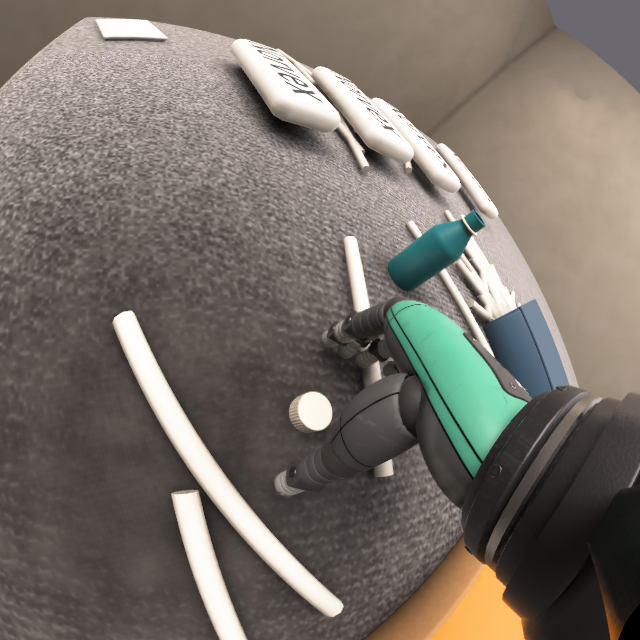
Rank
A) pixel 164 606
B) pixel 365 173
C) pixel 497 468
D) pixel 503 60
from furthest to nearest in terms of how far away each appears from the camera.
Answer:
pixel 503 60
pixel 365 173
pixel 164 606
pixel 497 468

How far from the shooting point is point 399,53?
1186 millimetres

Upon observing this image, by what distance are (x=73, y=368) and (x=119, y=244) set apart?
0.314 feet

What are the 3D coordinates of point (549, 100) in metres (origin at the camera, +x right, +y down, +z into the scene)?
(1.643, -1.571, 1.142)

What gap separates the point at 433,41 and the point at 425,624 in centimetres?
231.5

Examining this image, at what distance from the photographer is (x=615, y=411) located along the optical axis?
3.5 cm

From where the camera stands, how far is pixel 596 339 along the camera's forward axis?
49.49 inches

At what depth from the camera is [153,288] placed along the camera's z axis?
17.4 cm

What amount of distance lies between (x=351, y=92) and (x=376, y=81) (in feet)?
4.67

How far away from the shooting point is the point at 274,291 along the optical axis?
233 mm

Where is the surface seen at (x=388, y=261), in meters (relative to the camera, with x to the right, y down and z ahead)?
(0.088, -0.075, 0.356)

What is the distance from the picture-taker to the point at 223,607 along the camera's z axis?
0.09 m

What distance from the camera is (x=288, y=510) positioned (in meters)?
0.16

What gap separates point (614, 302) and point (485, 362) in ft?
6.90

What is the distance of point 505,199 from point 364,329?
7.076 feet

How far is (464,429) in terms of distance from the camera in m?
0.07

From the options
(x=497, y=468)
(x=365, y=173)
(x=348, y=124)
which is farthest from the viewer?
(x=348, y=124)

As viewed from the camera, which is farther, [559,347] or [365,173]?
[559,347]

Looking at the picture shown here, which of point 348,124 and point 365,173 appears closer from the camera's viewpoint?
point 365,173

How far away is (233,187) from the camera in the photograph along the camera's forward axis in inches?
10.22

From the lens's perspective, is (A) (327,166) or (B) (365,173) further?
(B) (365,173)

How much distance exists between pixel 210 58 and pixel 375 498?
30.43 inches

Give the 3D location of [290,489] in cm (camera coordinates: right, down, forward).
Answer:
(-1.6, 9.4, 13.9)
